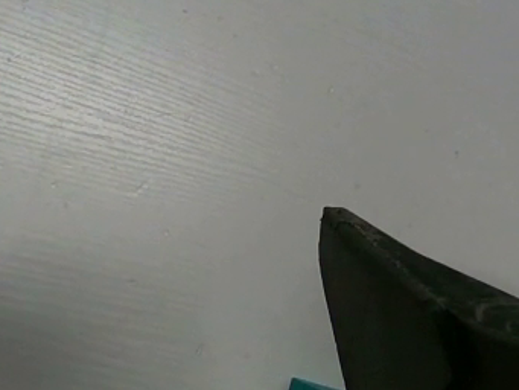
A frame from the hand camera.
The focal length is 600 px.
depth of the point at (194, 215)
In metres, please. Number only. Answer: 0.299
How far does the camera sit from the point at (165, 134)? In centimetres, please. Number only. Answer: 29.2
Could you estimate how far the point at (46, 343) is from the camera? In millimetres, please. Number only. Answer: 268
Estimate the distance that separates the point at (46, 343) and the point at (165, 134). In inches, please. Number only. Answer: 4.4
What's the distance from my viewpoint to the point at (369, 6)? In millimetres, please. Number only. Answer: 343
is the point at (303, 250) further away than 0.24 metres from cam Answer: yes
